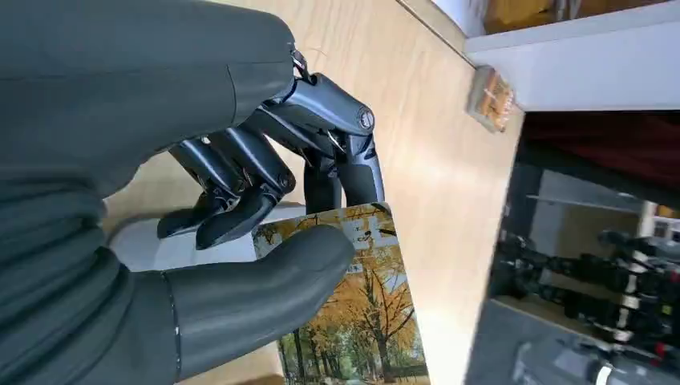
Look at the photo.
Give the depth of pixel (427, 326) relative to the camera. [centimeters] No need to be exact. Looking through the camera, pixel (427, 326) is about 41cm away.
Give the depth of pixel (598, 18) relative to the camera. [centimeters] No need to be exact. Looking through the camera, pixel (598, 18) is about 28cm away.
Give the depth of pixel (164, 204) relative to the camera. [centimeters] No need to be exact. Looking through the camera, pixel (164, 204) is about 19cm away.
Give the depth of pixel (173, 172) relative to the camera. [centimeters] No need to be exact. Looking through the camera, pixel (173, 172) is about 19cm away.
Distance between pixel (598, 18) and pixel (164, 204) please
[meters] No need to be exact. The segment joining pixel (598, 18) and pixel (164, 204) has a length of 0.36m.
